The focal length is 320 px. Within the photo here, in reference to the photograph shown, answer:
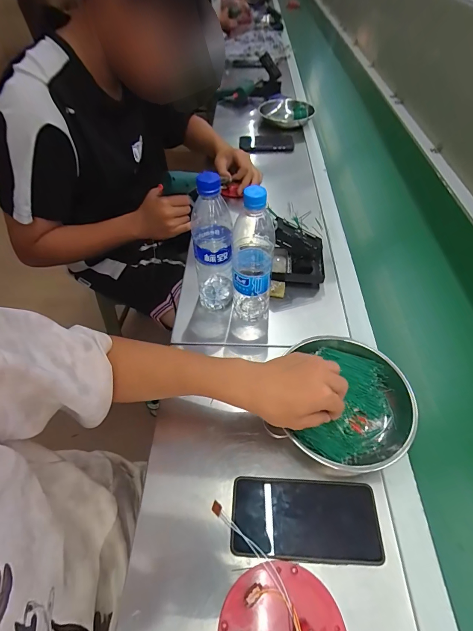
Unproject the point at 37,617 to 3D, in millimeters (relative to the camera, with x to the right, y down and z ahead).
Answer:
(-158, 241, 254)

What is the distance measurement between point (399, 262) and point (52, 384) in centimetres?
110.0

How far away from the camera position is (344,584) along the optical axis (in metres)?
0.338

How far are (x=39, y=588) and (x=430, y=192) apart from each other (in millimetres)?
1144

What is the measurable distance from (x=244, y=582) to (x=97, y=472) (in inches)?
10.03

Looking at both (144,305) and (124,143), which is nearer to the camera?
(124,143)

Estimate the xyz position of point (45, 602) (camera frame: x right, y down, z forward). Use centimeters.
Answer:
(-16.3, 24.6, 27.4)

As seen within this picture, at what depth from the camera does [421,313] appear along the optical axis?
3.364 feet

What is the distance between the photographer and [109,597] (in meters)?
0.389

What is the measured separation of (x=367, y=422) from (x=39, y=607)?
39.6 cm

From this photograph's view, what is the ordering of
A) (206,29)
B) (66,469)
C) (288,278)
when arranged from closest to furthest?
(66,469) < (288,278) < (206,29)

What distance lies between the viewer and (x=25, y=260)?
2.467 ft

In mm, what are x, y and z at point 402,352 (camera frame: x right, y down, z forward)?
(566, 125, 1086)

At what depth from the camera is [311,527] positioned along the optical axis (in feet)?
1.171

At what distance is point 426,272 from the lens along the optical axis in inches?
40.11

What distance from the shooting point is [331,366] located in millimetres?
405

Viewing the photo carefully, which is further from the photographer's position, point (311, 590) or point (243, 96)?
point (243, 96)

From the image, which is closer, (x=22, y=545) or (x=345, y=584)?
(x=22, y=545)

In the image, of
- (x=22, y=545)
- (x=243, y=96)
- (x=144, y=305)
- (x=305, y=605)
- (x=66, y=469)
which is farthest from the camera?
(x=243, y=96)

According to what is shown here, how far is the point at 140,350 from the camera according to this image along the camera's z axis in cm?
39.5

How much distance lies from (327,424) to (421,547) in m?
0.159

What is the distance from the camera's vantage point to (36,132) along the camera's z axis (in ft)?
2.031

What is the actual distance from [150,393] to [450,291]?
3.104 ft
